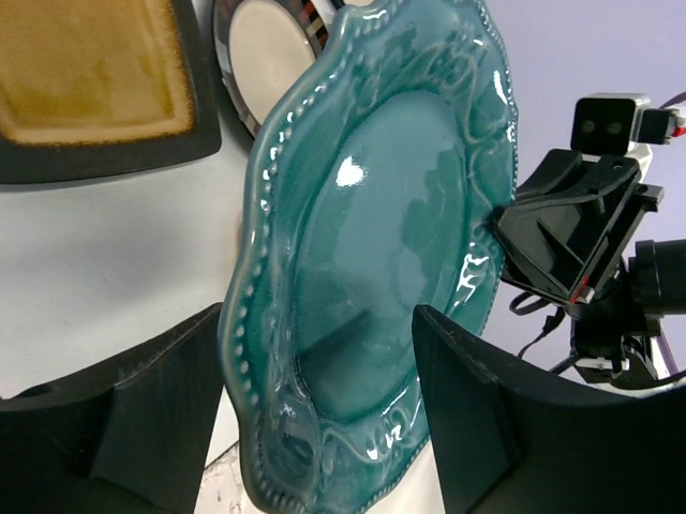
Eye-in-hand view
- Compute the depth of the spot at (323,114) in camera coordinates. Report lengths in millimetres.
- Roughly 105 mm
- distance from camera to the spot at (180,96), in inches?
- Roughly 14.0 in
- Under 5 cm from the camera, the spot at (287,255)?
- No
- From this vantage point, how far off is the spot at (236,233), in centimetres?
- Roughly 42.2 cm
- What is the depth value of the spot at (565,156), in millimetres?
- Roughly 286 mm
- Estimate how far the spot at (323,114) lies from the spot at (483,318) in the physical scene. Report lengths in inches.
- Roughly 6.6 in
